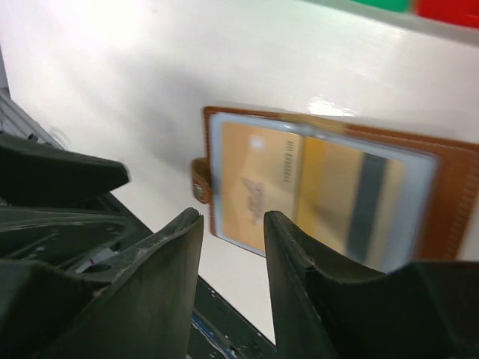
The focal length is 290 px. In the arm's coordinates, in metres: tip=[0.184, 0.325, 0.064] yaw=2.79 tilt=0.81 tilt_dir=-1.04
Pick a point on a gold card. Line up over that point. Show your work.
Gold card: at (262, 157)
Going straight down, the gripper lands at: (277, 187)
Gap right in the image: about -0.012 m
Gap up in the image: about 0.017 m
Image right, in the arm's axes = (cos(yaw), sin(yaw)) = (cos(2.79), sin(2.79)) = (-0.939, 0.344)
Image up, in the arm's axes = (-sin(yaw), cos(yaw)) = (-0.344, -0.939)
Move = gap right * image right + gap up * image up = -0.012 * (-0.939, 0.344) + 0.017 * (-0.344, -0.939) = (0.005, -0.020) m
Target = tip + move = (0.184, 0.325) + (0.005, -0.020) = (0.189, 0.305) m
Distance to move = sqrt(0.005^2 + (-0.020)^2) = 0.021 m
Lined up to begin with (within 0.02 m)? 0.021 >= 0.02, so no
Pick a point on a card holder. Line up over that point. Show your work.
Card holder: at (385, 196)
Going straight down, the gripper lands at: (277, 187)
Gap right in the image: about 0.059 m
Gap up in the image: about 0.011 m, after correcting for the viewing angle (in raw pixels, the point is below the landing spot)
Image right, in the arm's axes = (cos(yaw), sin(yaw)) = (cos(2.79), sin(2.79)) = (-0.939, 0.344)
Image up, in the arm's axes = (-sin(yaw), cos(yaw)) = (-0.344, -0.939)
Move = gap right * image right + gap up * image up = 0.059 * (-0.939, 0.344) + 0.011 * (-0.344, -0.939) = (-0.059, 0.010) m
Target = tip + move = (0.184, 0.325) + (-0.059, 0.010) = (0.125, 0.335) m
Distance to move = sqrt((-0.059)^2 + 0.010^2) = 0.060 m
Lined up to begin with (within 0.02 m)? 0.060 >= 0.02, so no
